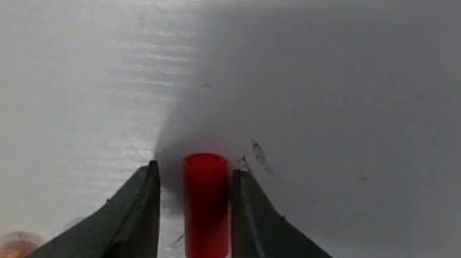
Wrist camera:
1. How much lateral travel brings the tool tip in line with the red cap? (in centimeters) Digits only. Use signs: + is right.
0.3
